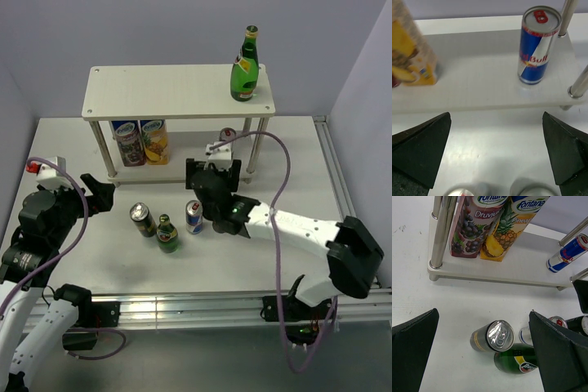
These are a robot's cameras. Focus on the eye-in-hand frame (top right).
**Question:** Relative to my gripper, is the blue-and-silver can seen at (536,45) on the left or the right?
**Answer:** right

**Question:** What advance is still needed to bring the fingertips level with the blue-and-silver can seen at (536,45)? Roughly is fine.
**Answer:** 113 mm

